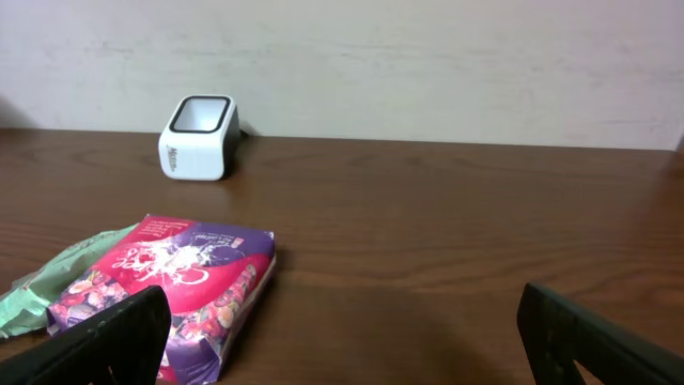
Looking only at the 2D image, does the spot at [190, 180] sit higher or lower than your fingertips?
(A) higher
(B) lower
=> (A)
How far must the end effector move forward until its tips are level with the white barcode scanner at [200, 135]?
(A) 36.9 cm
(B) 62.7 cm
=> (A)
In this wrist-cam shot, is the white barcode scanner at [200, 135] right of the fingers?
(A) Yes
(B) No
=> (B)
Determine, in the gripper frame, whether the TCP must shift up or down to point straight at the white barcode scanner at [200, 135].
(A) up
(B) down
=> (B)
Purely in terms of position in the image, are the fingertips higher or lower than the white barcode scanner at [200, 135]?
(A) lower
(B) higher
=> (A)
